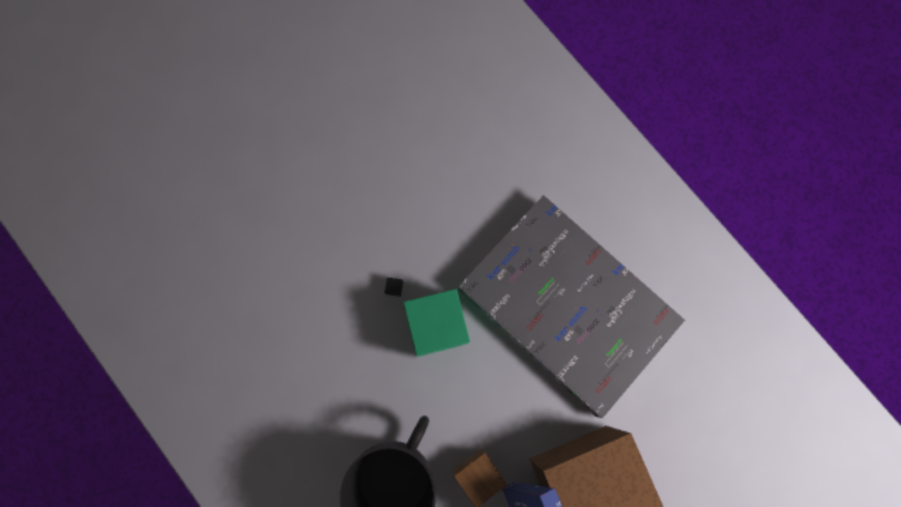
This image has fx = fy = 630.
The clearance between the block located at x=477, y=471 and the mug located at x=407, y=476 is 2.0 centimeters.
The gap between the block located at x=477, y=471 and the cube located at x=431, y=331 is 10.9 centimeters.
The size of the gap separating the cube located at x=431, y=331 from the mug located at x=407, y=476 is 5.8 centimeters.
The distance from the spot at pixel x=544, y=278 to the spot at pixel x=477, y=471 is 20.9 centimeters.
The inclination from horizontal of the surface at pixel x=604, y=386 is 0°.
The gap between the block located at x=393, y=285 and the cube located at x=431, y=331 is 1.3 centimeters.
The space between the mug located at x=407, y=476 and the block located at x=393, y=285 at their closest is 13.0 centimeters.
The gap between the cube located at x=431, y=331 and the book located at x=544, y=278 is 0.6 centimeters.
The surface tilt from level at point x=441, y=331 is 0°.
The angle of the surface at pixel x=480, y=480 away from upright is 90°.
